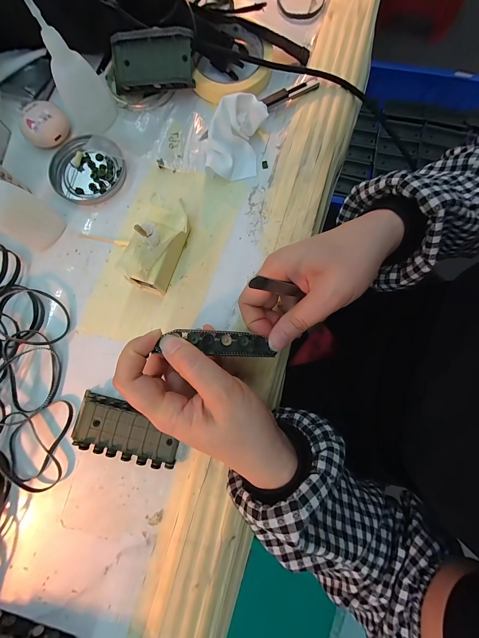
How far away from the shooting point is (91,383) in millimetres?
242

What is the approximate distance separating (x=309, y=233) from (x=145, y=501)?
11.58 inches

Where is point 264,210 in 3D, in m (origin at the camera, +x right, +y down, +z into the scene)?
(0.027, -0.114, 0.267)

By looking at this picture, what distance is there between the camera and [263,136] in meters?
0.282

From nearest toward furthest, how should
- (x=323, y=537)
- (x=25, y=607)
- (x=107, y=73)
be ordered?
(x=323, y=537)
(x=25, y=607)
(x=107, y=73)

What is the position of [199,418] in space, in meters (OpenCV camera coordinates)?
(-0.026, 0.064, 0.164)

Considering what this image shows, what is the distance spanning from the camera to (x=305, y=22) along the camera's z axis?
12.23 inches

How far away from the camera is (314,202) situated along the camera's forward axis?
265mm

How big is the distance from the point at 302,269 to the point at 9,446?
299mm

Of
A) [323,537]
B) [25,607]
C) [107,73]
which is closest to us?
[323,537]

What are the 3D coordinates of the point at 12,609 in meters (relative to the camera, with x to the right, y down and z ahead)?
(-0.187, 0.240, 0.211)

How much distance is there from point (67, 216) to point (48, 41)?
0.140 m

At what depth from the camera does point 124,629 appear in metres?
0.207

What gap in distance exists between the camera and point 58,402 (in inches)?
9.37

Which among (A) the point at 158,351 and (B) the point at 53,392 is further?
(B) the point at 53,392

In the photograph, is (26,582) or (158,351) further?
(26,582)

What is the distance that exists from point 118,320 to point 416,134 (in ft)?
2.554

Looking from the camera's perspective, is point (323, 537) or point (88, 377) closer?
point (323, 537)

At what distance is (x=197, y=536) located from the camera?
0.208m

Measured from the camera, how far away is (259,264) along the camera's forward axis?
25.7cm

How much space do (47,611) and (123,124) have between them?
47.1 cm

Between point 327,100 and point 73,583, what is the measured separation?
521 millimetres

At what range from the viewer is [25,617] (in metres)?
0.209
